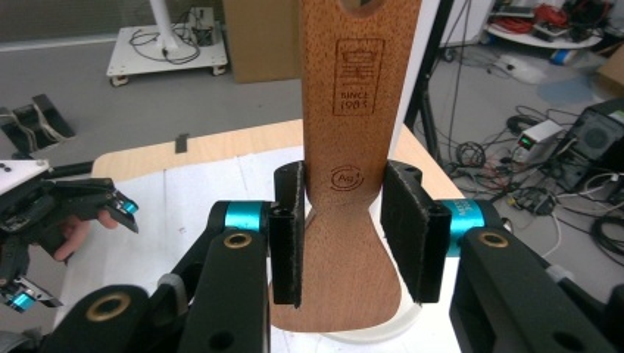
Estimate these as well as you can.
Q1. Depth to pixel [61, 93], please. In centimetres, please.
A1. 176.3 cm

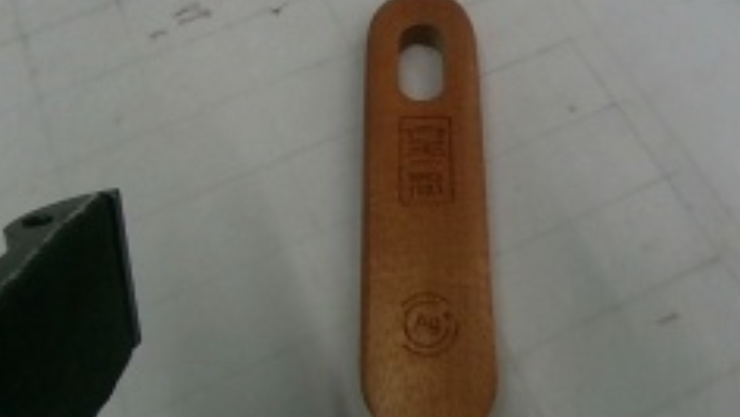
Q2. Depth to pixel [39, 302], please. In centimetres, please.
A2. 7.3 cm

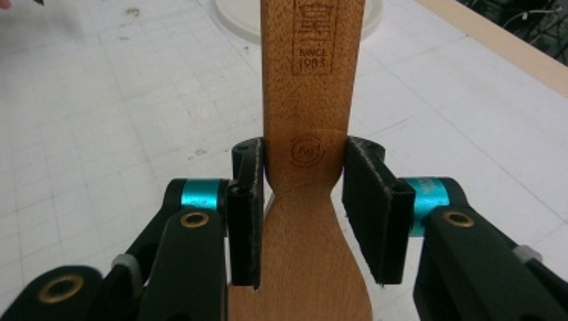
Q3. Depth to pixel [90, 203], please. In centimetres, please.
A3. 23.3 cm

